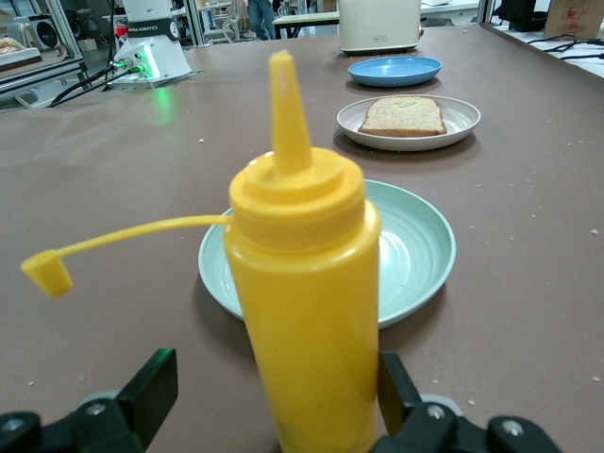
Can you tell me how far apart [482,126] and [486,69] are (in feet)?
1.265

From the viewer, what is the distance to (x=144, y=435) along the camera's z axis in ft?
0.397

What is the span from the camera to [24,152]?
61.0 centimetres

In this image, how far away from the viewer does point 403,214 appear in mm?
329

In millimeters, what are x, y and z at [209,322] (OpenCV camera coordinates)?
(-68, 67, 261)

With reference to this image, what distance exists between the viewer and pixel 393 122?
511 millimetres

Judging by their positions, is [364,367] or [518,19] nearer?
[364,367]

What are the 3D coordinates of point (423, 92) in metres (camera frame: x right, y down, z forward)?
(0.229, -0.263, 0.701)

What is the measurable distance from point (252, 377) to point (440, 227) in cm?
18.1

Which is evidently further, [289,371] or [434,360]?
[434,360]

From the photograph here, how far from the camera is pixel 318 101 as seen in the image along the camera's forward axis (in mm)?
706

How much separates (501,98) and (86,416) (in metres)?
0.722

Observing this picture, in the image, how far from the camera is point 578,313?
0.781ft

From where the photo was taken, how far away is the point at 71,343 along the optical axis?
25.6cm

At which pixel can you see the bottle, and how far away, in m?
(302, 311), 0.098 m

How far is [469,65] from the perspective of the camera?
0.853 m

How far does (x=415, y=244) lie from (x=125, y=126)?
603mm
